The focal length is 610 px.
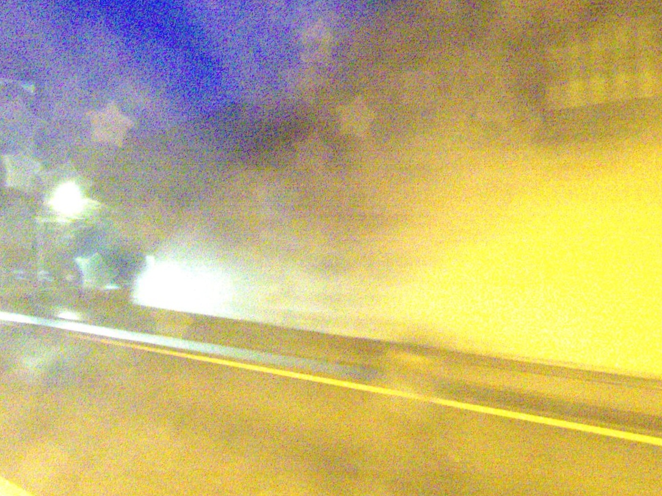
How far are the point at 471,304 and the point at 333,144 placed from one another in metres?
3.16

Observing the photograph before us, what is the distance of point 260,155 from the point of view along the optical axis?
10291mm

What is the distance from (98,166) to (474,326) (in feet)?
161

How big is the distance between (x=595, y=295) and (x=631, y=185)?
1.13 metres

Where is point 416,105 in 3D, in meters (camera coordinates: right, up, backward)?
(1.10, 1.80, -7.90)

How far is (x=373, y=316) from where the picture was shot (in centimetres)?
839

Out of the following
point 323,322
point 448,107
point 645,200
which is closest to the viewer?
point 645,200

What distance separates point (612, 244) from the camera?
6323 mm

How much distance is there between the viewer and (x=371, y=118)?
27.7 ft

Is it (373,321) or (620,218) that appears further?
(373,321)

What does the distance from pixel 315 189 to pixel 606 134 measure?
14.1ft

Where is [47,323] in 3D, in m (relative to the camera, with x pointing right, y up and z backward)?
(-5.02, -1.29, -10.64)

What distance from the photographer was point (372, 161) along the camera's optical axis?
335 inches

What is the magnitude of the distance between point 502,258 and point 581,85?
203 cm

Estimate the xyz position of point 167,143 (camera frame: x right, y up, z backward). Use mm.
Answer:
(-11655, 7240, -42980)

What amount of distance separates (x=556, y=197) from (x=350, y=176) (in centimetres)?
309

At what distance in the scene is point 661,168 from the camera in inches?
236

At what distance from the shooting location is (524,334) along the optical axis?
269 inches

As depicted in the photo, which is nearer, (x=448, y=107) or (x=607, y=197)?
(x=607, y=197)

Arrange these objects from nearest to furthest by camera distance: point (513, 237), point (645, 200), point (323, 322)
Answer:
point (645, 200), point (513, 237), point (323, 322)

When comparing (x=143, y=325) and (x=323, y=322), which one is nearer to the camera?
(x=323, y=322)

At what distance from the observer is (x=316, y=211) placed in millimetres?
9360

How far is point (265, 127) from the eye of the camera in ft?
33.2
